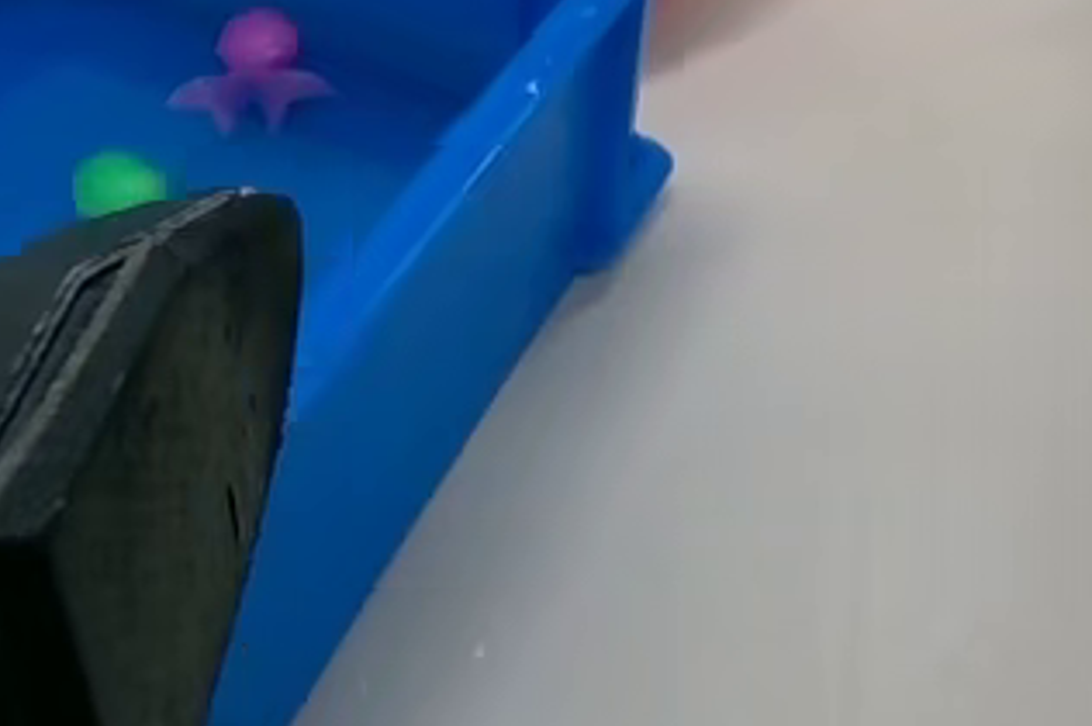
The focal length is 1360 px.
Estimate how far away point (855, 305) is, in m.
0.318
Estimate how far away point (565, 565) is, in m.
0.258
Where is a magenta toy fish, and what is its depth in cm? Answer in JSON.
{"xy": [257, 50], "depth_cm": 32.1}
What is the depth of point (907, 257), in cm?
33.3
